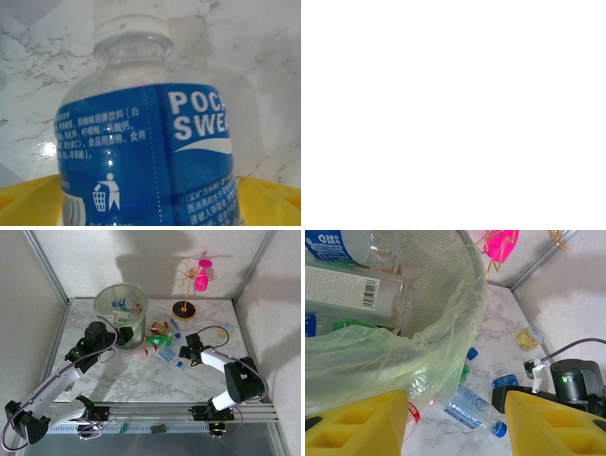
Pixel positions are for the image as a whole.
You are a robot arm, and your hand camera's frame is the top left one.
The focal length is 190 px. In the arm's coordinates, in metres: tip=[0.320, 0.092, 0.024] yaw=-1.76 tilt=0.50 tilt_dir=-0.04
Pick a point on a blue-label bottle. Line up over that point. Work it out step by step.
Blue-label bottle: at (150, 156)
Going straight down, the gripper lands at: (151, 186)
Error right in the image ≈ 0.002 m
Error up in the image ≈ 0.020 m
Image right, in the arm's axes = (cos(yaw), sin(yaw)) = (cos(-1.76), sin(-1.76)) = (-0.188, -0.982)
Image up, in the arm's axes = (-sin(yaw), cos(yaw)) = (0.982, -0.188)
Move = error right × image right + error up × image up = 0.002 × (-0.188, -0.982) + 0.020 × (0.982, -0.188) = (0.019, -0.006) m
New position = tip + move = (0.320, 0.092) + (0.019, -0.006) = (0.339, 0.086) m
Length of the move = √(0.019² + (-0.006)²) = 0.01992 m
Already lined up (within 0.02 m)? 0.01992 < 0.02, so yes
